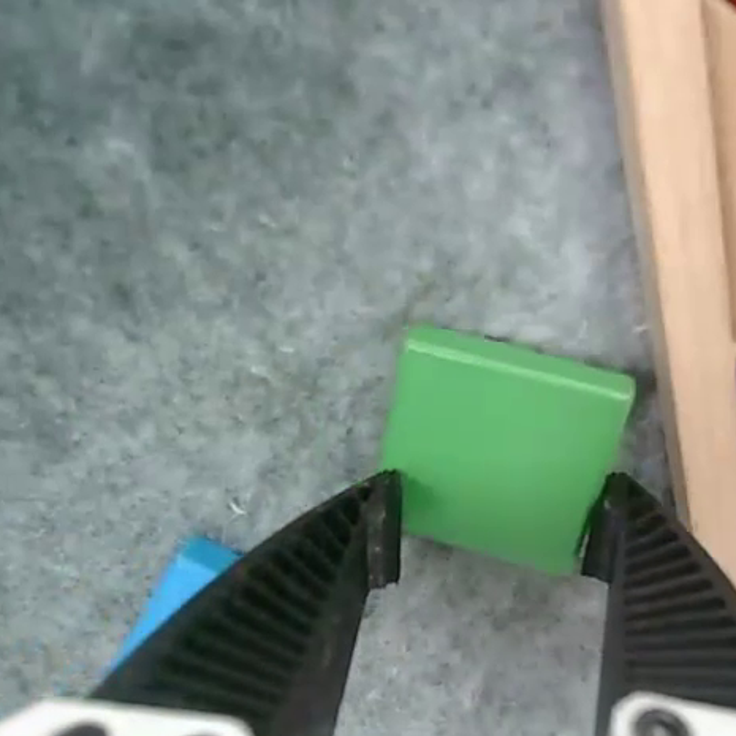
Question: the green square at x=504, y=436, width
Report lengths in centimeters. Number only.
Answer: 4.0

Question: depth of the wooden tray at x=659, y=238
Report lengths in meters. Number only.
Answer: 0.111

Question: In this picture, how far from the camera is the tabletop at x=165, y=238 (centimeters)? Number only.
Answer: 11.2

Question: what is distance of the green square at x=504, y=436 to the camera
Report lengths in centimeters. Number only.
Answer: 12.4

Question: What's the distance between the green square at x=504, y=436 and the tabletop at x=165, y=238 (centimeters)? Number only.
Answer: 6.4

